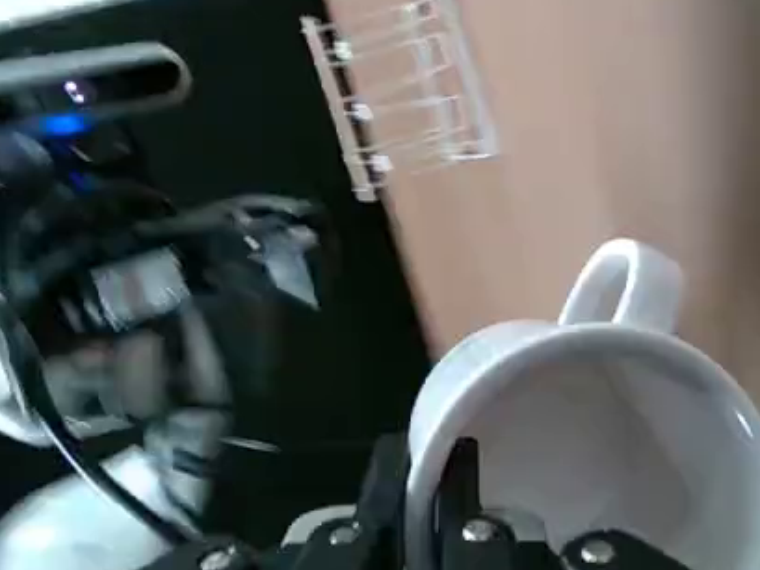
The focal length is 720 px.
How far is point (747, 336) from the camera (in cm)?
67.2
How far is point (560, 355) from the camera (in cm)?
15.3
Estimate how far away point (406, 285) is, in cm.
152.3
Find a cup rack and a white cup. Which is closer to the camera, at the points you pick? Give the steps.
Cup rack: at (402, 84), depth ~ 116.9 cm
White cup: at (608, 426), depth ~ 17.9 cm
Depths: 17.9 < 116.9
Closer to the camera: white cup
